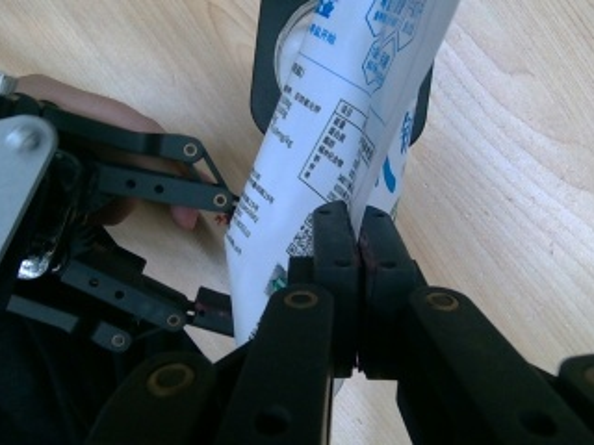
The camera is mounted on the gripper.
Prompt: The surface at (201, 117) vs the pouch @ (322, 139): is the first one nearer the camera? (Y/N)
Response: N.

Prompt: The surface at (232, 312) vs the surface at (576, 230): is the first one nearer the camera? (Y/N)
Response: Y.

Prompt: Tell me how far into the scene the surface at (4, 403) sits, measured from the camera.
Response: 25.0 centimetres.

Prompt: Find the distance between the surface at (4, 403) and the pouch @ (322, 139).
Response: Roughly 26.1 centimetres.

